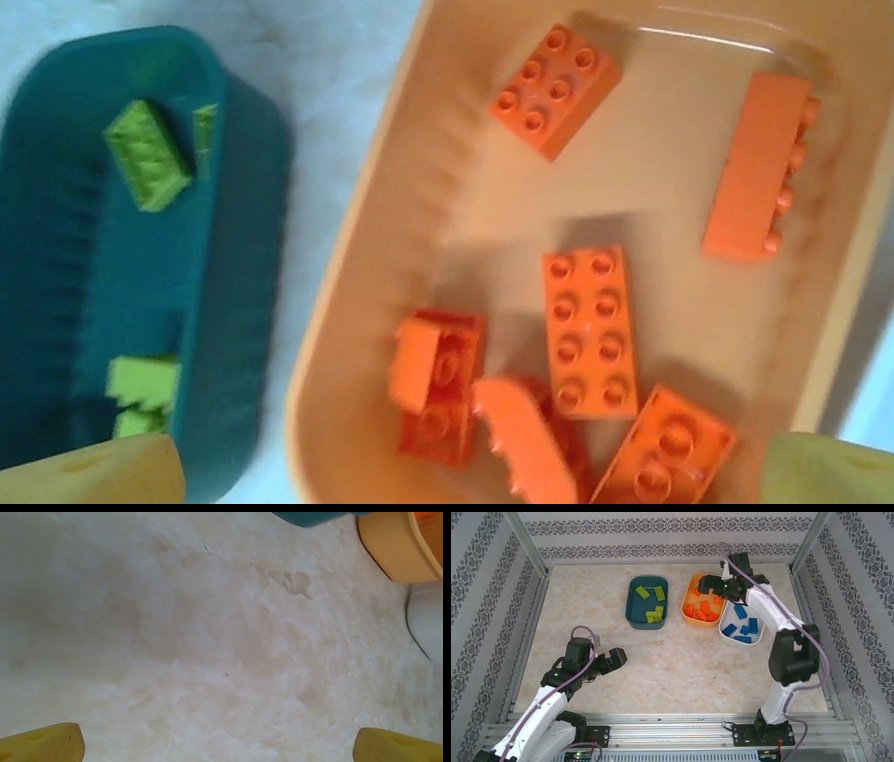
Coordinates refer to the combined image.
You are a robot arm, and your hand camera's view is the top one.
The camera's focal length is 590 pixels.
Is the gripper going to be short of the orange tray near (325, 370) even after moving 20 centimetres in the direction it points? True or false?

false

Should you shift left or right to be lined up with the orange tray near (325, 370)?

Left.

